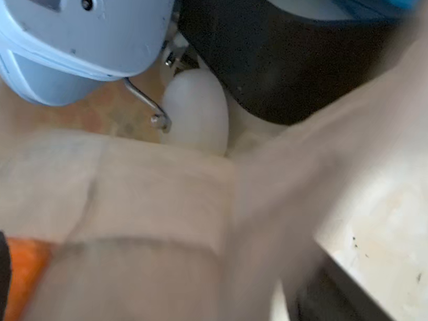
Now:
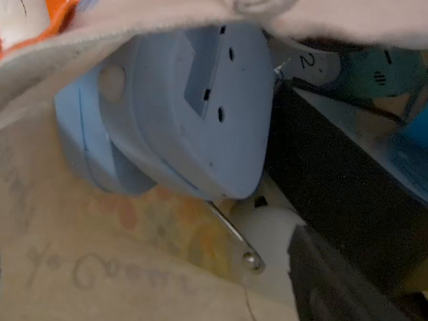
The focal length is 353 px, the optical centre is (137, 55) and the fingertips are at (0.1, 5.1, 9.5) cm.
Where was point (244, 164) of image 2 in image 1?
[132, 44]
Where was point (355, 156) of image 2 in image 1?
[251, 0]
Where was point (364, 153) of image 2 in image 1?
out of view
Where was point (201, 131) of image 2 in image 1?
[55, 23]
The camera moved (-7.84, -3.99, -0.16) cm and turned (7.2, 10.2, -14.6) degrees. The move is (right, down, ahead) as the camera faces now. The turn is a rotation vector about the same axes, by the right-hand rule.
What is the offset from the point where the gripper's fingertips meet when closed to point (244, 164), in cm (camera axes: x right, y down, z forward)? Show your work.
In image 1: (132, 44)
Lens distortion: small
With the camera's turn undone = (132, 44) rotated by (-7.2, -10.2, 14.6) degrees = (66, 79)
Disparity in x = 66 - 244 = -178 px
Pixels from centre = 66 - 137 = -71 px
Depth = (focal length * move right - pixels from centre * move ahead) / disparity = (353 * (-7.84) - (-71) * (-0.16)) / (-178) = (-2767.52 - 11.36) / (-178) = -2778.88 / (-178) = 15.6 cm
Right of the camera ≈ 4.7 cm
Down from the camera ≈ 4.5 cm
From the fingertips = (right, down, depth) - fingertips = (4.7, 4.5, 15.6) - (0.1, 5.1, 9.5) = (4.6, -0.6, 6.1) cm
Between the fingers? no
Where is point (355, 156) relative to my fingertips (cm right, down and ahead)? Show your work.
In image 1: (251, 0)
Lens distortion: small
With the camera's turn undone = (251, 0) rotated by (-7.2, -10.2, 14.6) degrees = (189, 67)
Disparity in x = 189 - 355 = -166 px
Pixels from centre = 189 - 137 = 52 px
Depth = (focal length * move right - pixels from centre * move ahead) / disparity = (353 * (-7.84) - 52 * (-0.16)) / (-166) = (-2767.52 - (-8.32)) / (-166) = -2759.2 / (-166) = 16.6 cm
Right of the camera ≈ 10.2 cm
Down from the camera ≈ 4.4 cm
From the fingertips = (right, down, depth) - fingertips = (10.2, 4.4, 16.6) - (0.1, 5.1, 9.5) = (10.1, -0.7, 7.1) cm
Between the fingers? no
